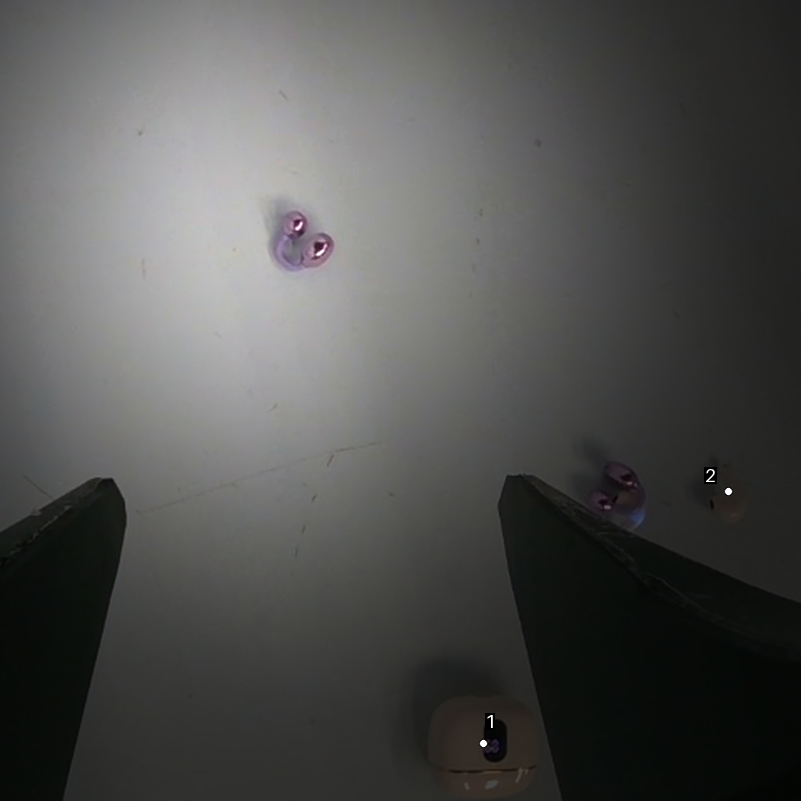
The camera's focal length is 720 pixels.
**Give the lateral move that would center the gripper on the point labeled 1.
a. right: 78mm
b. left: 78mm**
a

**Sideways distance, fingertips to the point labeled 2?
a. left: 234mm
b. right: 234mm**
b

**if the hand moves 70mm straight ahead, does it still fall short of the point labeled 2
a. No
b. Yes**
b

